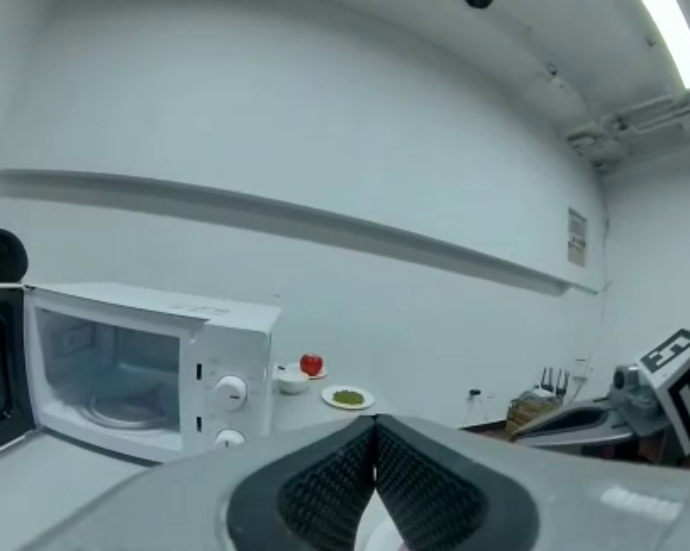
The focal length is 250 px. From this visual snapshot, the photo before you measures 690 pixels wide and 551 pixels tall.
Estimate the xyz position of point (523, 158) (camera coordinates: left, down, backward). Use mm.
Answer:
(-1473, -1025, -1772)

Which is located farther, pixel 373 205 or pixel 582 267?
pixel 582 267

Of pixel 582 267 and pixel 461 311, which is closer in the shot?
pixel 461 311

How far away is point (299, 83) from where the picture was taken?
134.7 centimetres

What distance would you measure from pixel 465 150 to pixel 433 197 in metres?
0.503

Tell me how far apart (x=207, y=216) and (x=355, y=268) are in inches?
35.10

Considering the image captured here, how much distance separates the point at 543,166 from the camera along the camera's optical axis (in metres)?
1.846

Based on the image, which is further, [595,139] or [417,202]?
[595,139]

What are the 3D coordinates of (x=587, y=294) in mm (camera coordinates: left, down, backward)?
(-2687, 176, -2125)

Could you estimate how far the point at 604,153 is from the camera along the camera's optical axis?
1.921 metres

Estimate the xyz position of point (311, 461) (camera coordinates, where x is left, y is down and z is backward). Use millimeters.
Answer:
(11, 55, -66)

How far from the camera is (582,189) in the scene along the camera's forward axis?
2.030 m

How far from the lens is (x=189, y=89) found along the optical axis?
1.200 meters

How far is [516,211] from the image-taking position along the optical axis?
1723 mm

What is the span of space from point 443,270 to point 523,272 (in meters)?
0.820

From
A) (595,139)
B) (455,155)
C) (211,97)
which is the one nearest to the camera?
(211,97)

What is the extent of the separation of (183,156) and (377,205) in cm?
108.4

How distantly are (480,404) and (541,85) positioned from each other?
2.865 m

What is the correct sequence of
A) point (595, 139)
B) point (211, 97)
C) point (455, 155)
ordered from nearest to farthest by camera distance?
1. point (211, 97)
2. point (455, 155)
3. point (595, 139)

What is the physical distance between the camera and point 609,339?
189.6cm

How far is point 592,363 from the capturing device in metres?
2.024

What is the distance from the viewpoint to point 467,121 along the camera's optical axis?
5.353 ft

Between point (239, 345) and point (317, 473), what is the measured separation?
0.268 meters
